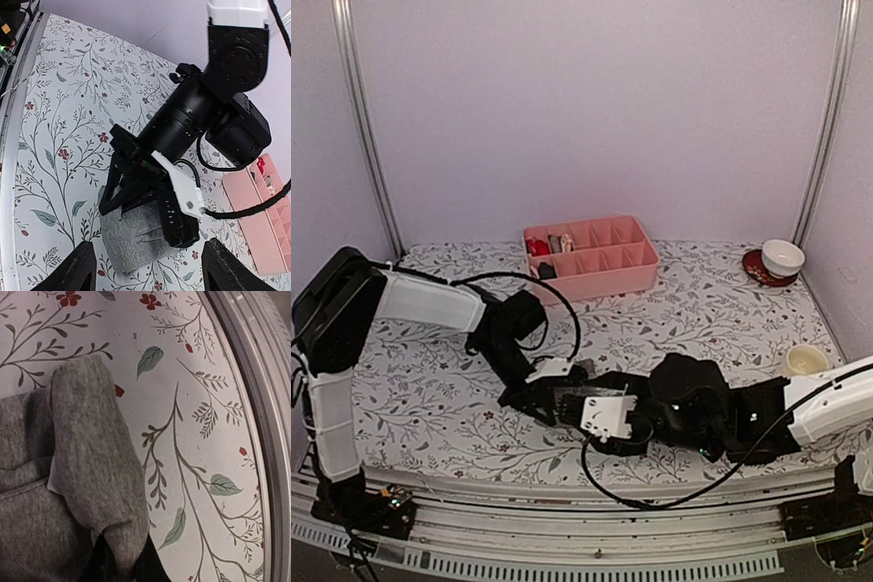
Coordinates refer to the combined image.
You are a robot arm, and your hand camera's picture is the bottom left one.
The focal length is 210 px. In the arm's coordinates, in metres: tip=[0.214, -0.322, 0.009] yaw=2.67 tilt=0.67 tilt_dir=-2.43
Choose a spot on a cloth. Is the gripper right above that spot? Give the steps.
Cloth: pixel (3, 473)
Where the gripper would land: (118, 531)
Gap right in the image ≈ -0.057 m
Gap up in the image ≈ 0.031 m
Image right, in the arm's axes = (cos(yaw), sin(yaw)) = (cos(2.67), sin(2.67)) = (-0.891, 0.454)
Image up, in the arm's axes = (-sin(yaw), cos(yaw)) = (-0.454, -0.891)
Move = gap right × image right + gap up × image up = -0.057 × (-0.891, 0.454) + 0.031 × (-0.454, -0.891) = (0.037, -0.053) m
New position = tip + move = (0.214, -0.322) + (0.037, -0.053) = (0.251, -0.375) m
Length of the move = √(0.037² + (-0.053)²) = 0.065 m
Lined up (within 0.02 m)? 0.065 ≥ 0.02, so no
